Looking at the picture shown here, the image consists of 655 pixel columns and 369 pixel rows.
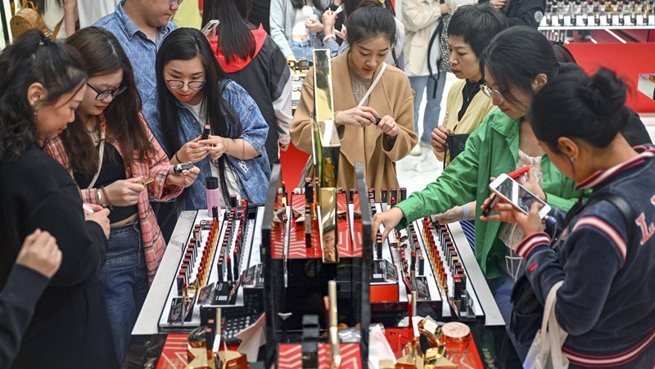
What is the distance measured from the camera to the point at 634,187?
145 centimetres

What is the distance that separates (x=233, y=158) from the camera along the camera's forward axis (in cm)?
285

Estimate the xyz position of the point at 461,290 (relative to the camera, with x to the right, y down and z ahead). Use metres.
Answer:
(0.41, 0.33, 1.90)

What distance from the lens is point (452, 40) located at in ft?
9.27

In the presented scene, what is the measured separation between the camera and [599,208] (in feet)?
4.64

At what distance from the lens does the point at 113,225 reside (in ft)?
7.64

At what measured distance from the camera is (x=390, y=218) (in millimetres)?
2102

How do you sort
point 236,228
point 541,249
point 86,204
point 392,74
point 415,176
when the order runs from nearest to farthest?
1. point 541,249
2. point 86,204
3. point 236,228
4. point 392,74
5. point 415,176

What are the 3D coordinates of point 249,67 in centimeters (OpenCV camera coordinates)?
(-43, -64, 340)

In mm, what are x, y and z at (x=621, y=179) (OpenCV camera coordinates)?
(693, -12, 1461)

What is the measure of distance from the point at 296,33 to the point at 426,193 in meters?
3.35

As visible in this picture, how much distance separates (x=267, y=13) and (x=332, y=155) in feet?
12.6

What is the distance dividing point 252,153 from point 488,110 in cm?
107

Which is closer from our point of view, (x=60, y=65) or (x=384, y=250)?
(x=60, y=65)

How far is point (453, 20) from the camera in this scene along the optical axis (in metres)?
2.83

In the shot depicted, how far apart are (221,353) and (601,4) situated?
6.59 metres

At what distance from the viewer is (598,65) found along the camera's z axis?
1595mm

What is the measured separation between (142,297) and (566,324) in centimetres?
166

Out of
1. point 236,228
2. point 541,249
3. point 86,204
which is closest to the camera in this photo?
point 541,249

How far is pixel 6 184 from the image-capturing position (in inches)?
65.3

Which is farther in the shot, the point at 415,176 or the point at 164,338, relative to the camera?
the point at 415,176

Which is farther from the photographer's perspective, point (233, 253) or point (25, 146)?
point (233, 253)

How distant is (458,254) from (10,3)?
15.3ft
